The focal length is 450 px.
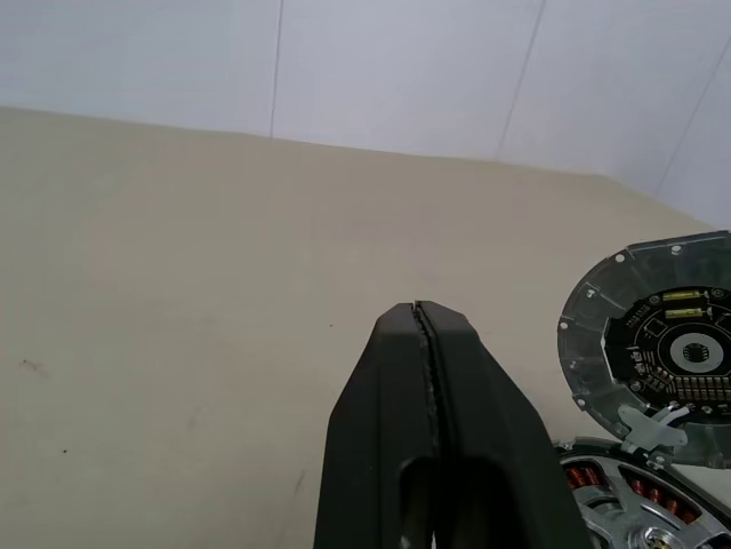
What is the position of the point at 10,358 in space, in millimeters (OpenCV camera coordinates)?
(-152, 33, 189)

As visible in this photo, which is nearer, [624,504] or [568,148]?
[624,504]

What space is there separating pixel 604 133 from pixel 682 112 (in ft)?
0.558

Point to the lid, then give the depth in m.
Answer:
[669, 350], 0.163 m

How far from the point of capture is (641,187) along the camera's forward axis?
865 mm

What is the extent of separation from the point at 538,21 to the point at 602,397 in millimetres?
673

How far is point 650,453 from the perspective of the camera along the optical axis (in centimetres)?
17.3

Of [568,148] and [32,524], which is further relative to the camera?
[568,148]

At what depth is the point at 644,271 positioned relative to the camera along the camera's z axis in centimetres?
15.7

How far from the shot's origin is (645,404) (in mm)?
172

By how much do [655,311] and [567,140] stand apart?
2.313 ft

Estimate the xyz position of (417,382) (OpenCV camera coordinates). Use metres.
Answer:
(0.007, 0.015, 0.068)

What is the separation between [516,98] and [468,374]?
746 mm

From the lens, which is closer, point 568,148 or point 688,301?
point 688,301

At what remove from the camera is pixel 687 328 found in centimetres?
15.8

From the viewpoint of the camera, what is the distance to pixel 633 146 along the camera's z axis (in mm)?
820

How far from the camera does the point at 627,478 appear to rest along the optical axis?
16.6 centimetres

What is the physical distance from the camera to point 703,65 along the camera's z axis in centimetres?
79.3
